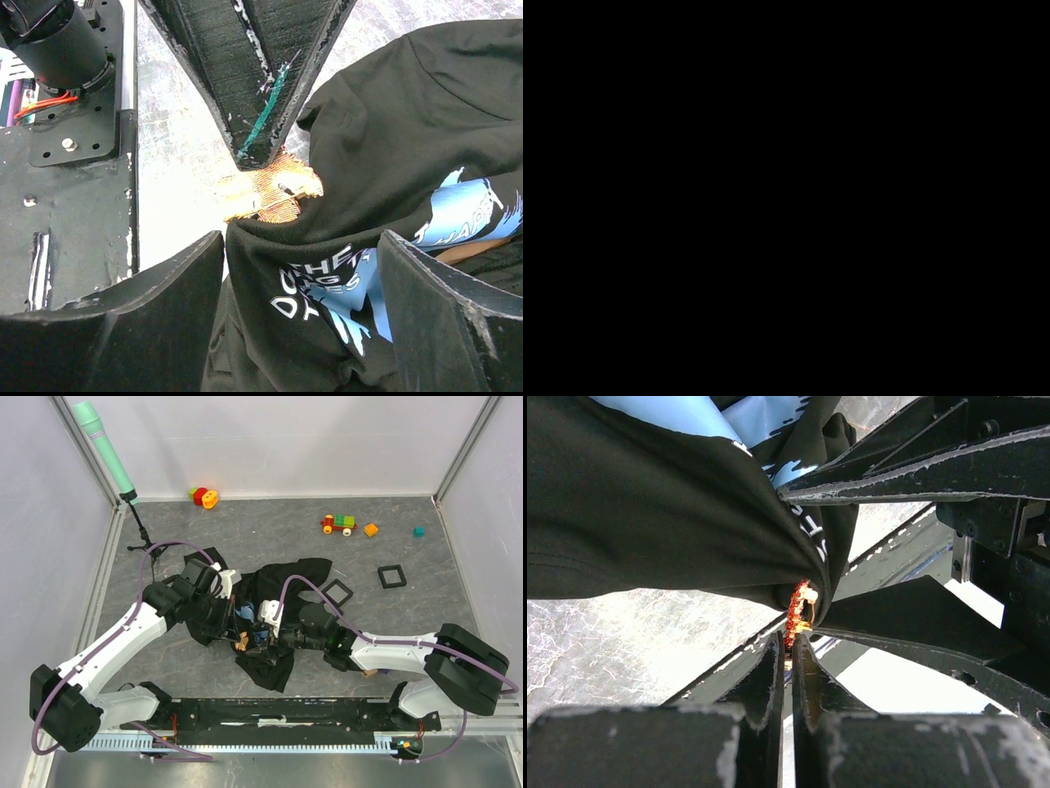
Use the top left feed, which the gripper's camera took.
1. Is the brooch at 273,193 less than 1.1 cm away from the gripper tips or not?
no
